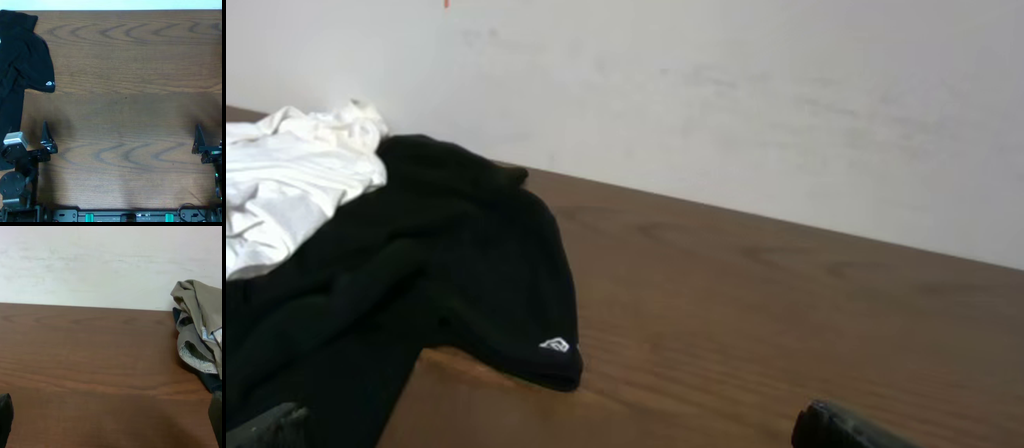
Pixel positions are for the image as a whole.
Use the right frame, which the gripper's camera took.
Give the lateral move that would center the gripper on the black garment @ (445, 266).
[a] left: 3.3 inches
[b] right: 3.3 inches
[a] left: 3.3 inches
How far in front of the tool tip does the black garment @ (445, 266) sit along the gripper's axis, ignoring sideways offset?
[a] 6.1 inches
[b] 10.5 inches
[b] 10.5 inches
